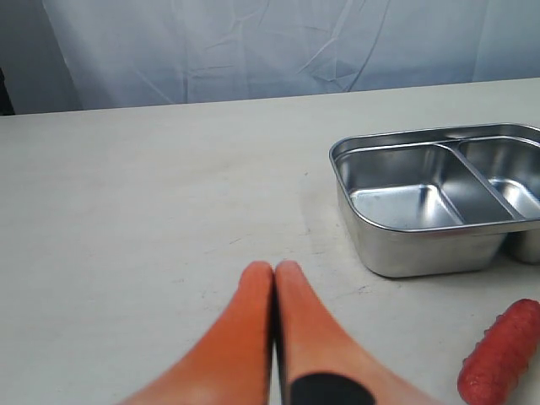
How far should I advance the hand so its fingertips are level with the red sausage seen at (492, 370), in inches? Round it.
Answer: 4 in.
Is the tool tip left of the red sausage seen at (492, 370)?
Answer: Yes.
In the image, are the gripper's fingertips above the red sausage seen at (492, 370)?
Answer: Yes.
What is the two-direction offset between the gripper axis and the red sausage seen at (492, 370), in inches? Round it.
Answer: Right by 5 in; down by 5 in.
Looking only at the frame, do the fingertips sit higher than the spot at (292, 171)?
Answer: No.
